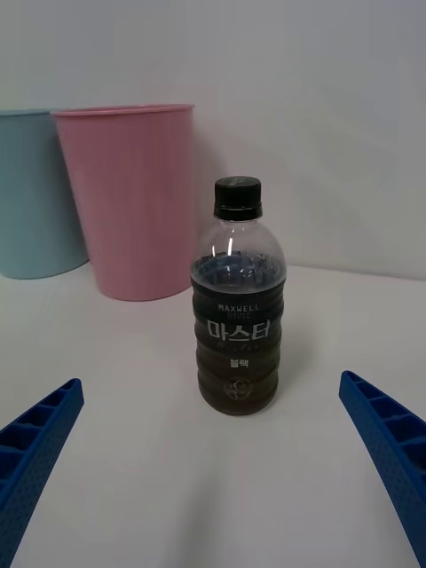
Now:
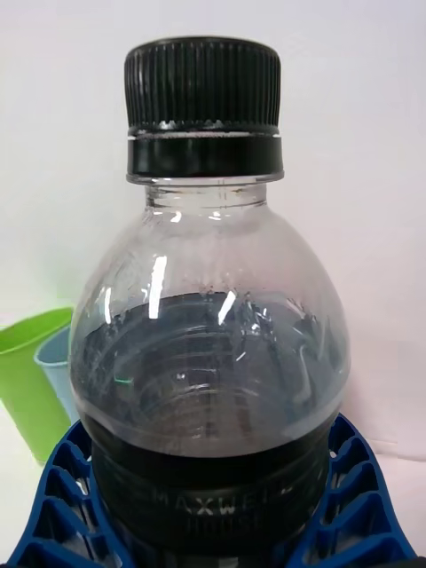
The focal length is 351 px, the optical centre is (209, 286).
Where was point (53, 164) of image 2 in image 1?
out of view
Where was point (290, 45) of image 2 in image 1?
out of view
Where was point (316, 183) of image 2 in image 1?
out of view
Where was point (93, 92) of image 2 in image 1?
out of view
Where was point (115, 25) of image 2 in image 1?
out of view
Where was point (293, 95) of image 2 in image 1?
out of view
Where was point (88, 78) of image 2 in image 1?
out of view
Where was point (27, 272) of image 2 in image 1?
out of view
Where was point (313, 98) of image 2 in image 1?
out of view
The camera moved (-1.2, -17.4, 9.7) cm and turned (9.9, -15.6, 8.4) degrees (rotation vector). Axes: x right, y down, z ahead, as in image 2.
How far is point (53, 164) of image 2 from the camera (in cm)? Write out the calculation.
Match in image 1: out of view, so can't triangulate
Estimated depth ≈ 51.6 cm
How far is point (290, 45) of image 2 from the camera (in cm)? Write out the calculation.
Match in image 1: out of view, so can't triangulate
Estimated depth ≈ 31.3 cm
